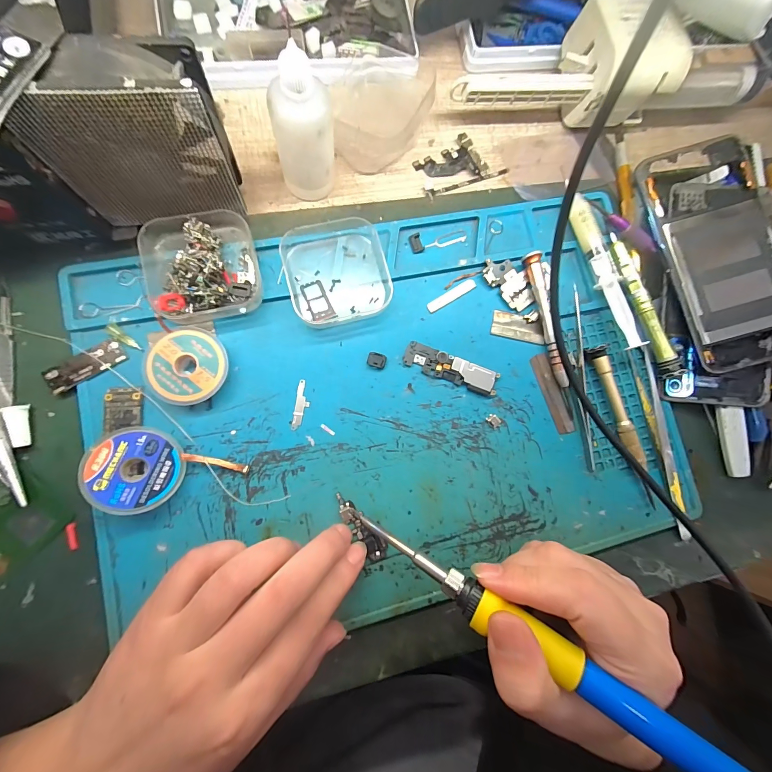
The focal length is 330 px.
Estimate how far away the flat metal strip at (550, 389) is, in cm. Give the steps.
Edge pixels: (537, 354), (569, 433)
Real size: about 5.9 cm
Size in the image = sqrt((569 - 537)^2 + (433 - 354)^2) = 85 px
Distance = focal length * real size / size in the image = 330 * 5.9 / 85 = 22.9 cm
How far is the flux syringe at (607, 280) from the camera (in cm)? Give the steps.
Edge pixels: (573, 198), (634, 348)
Real size: about 11.5 cm
Size in the image = sqrt((634 - 573)^2 + (348 - 198)^2) = 162 px
Distance = focal length * real size / size in the image = 330 * 11.5 / 162 = 23.4 cm
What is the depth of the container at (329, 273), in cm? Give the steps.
Edge pixels: (324, 222), (349, 322)
Real size: about 6.7 cm
Size in the image = sqrt((349 - 324)^2 + (322 - 222)^2) = 103 px
Distance = focal length * real size / size in the image = 330 * 6.7 / 103 = 21.5 cm
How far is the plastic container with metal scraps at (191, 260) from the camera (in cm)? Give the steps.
Edge pixels: (143, 278), (257, 256)
Real size: about 7.1 cm
Size in the image = sqrt((257 - 143)^2 + (278 - 256)^2) = 116 px
Distance = focal length * real size / size in the image = 330 * 7.1 / 116 = 20.2 cm
